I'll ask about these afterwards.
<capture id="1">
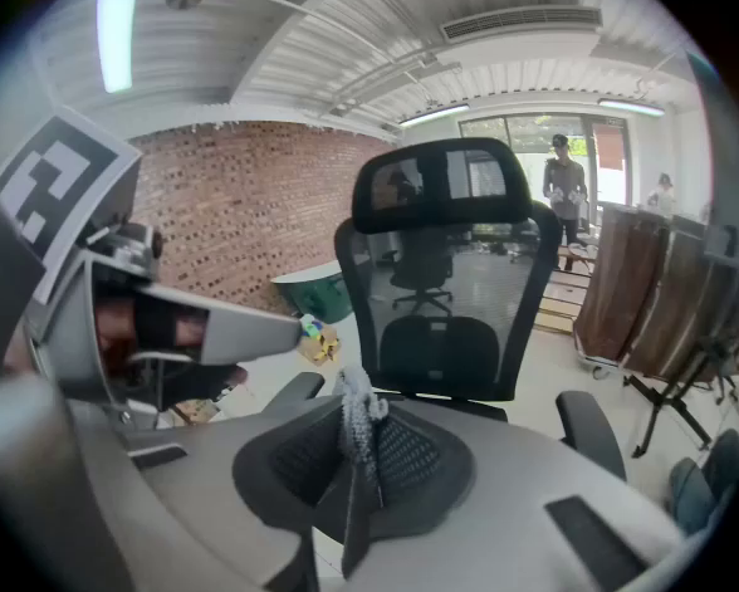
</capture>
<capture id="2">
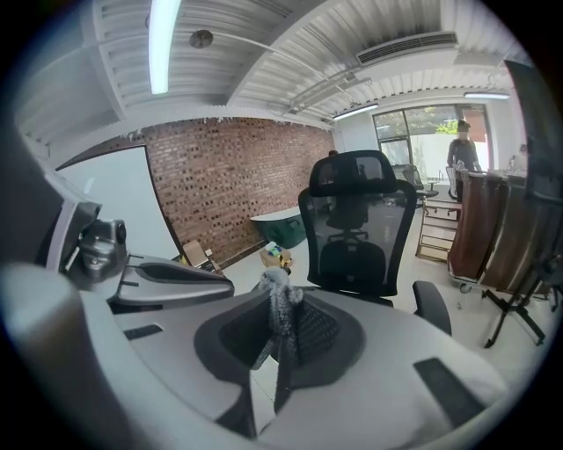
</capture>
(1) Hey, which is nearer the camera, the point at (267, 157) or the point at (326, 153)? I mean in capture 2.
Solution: the point at (267, 157)
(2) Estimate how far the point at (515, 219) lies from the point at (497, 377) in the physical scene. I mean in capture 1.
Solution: 36.3 centimetres
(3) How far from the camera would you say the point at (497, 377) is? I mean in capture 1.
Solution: 40.2 centimetres
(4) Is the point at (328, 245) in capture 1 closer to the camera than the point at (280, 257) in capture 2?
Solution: nope
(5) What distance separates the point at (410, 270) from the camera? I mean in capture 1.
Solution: 42.6 centimetres
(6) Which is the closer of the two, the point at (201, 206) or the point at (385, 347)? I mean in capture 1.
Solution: the point at (385, 347)
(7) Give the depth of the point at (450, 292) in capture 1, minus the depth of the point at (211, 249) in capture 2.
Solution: -144.4 centimetres
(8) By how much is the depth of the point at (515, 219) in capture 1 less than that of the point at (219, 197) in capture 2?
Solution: 155.5 centimetres
